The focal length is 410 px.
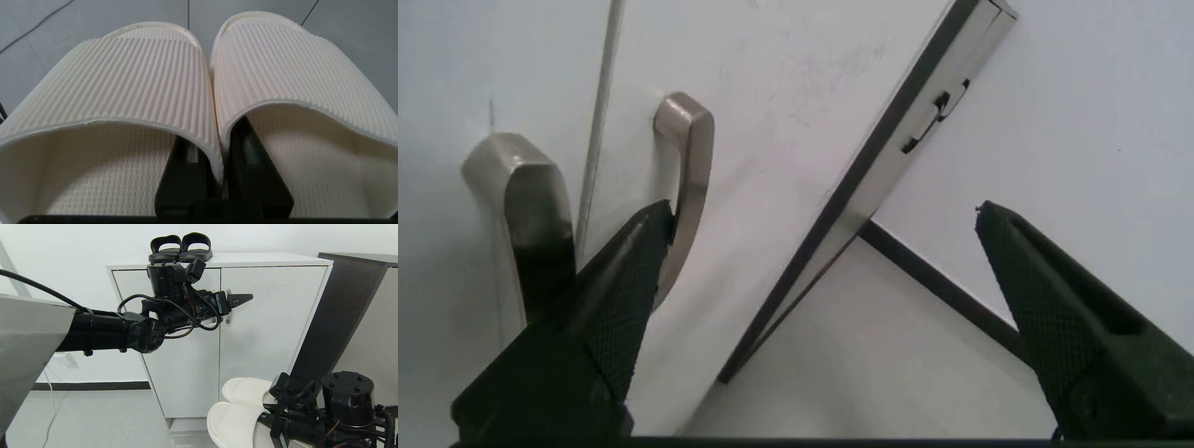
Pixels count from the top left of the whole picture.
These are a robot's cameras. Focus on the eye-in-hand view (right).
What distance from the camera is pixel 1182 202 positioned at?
703 mm

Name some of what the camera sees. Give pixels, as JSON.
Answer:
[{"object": "door handles", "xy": [687, 161]}]

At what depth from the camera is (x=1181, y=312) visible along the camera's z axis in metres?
0.769

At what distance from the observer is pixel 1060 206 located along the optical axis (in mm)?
783

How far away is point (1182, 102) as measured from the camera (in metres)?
0.642
